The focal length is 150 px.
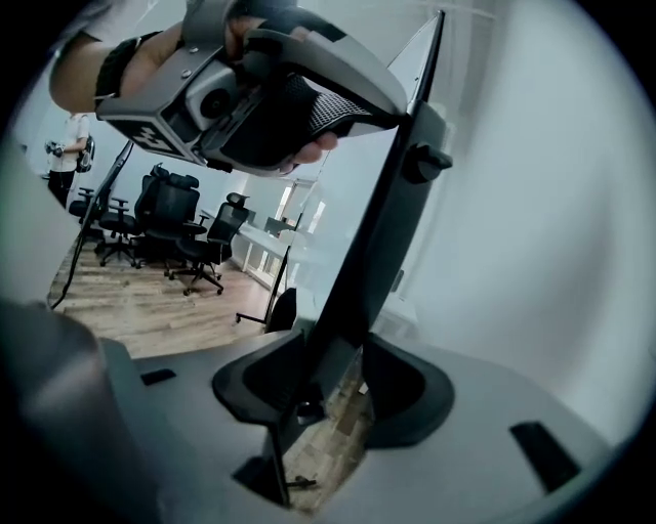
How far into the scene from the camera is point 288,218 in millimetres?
2289

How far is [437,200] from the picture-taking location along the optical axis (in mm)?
1316

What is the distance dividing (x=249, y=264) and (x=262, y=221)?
0.758m

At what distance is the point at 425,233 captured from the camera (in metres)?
1.375

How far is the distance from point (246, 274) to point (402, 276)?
7.023 ft

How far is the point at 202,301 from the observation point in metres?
1.205

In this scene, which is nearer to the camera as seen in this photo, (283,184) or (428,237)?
(428,237)

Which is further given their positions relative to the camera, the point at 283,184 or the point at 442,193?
the point at 283,184

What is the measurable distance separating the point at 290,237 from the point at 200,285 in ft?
4.008

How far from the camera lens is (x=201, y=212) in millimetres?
2170

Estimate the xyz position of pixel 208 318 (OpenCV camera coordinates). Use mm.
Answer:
(-1033, 504, 1065)

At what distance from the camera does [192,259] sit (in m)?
1.131

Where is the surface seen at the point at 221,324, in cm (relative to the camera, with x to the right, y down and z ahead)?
(-91.4, 55.2, 108.9)

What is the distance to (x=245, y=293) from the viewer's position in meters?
1.727

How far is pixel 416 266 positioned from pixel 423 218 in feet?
1.597

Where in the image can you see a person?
(72, 155)

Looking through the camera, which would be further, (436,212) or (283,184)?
(283,184)

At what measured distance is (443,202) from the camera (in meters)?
1.299

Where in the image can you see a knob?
(425, 161)
